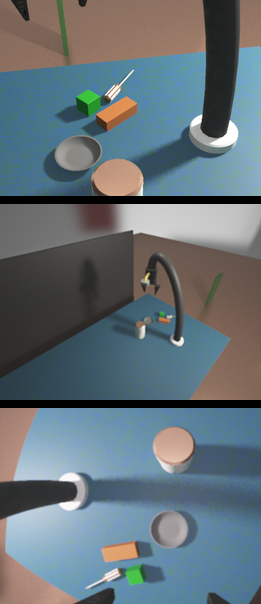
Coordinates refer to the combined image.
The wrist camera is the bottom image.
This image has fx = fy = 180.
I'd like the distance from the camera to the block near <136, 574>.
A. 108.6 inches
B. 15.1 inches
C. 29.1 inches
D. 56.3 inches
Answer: B
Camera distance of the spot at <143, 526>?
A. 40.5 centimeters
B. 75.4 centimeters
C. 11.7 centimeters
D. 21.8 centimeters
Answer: A
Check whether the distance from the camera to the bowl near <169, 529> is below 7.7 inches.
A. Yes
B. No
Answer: B
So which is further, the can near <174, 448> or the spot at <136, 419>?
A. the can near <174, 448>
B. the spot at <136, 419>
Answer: B
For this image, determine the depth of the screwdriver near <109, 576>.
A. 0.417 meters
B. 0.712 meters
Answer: A
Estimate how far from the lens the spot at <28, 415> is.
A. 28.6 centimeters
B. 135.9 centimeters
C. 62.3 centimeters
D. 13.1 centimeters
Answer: B
